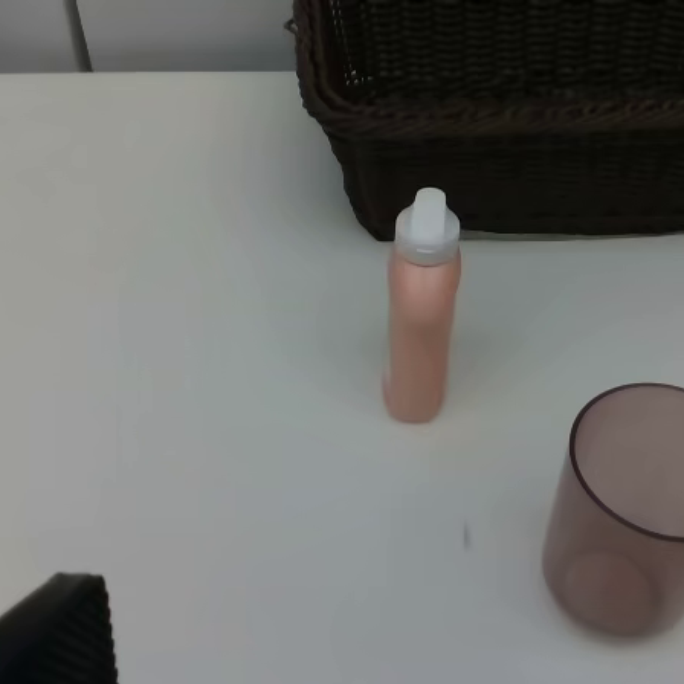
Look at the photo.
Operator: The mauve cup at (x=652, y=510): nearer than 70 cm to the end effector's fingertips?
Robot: yes
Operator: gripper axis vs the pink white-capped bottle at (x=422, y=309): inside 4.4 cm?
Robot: no
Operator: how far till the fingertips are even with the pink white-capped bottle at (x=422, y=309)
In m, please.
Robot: I'd say 0.286 m.
